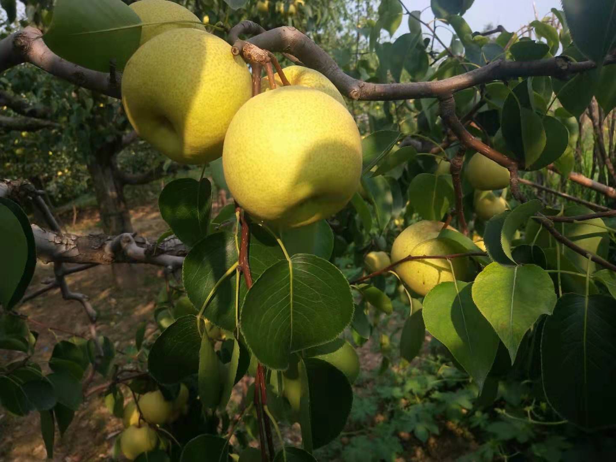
Point (314, 113) and the pear seen at (292, 156) are 32 mm apart.
The green leaf seen at (295, 308) has a depth from the camera of 394 mm.
Point (269, 209) and the green leaf seen at (295, 308) sit about 73 mm from each other.
Checking point (27, 53) against the pear seen at (292, 156), the farther from the camera turns out to be point (27, 53).
Ranking point (269, 209) and point (454, 305) by depth, the farther comes out as point (454, 305).
From where the picture was taken, point (314, 113) is about 366 mm away.
